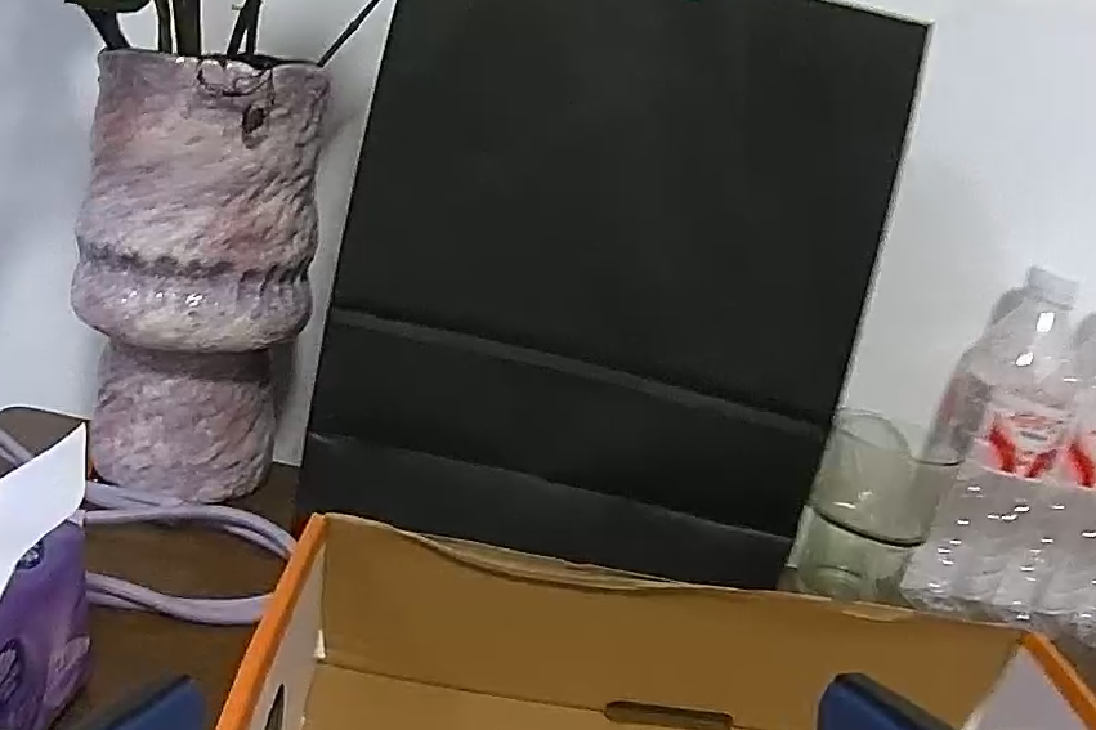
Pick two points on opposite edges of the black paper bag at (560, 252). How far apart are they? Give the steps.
True span ≈ 25.0 cm
Opposite edges: (350, 205), (858, 319)
Span in the image = √((858 − 350)² + (319 − 205)²) = 521 px
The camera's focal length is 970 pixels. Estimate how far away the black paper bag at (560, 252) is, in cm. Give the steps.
Distance from the camera = focal length × true span ÷ span in the image = 970 × 25.0 ÷ 521 = 46.5 cm
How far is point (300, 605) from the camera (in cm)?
33.6
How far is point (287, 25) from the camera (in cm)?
52.5
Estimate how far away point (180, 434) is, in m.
0.50
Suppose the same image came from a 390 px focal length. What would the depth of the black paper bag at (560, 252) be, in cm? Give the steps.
Distance from the camera = focal length × true span ÷ span in the image = 390 × 25.0 ÷ 521 = 18.7 cm
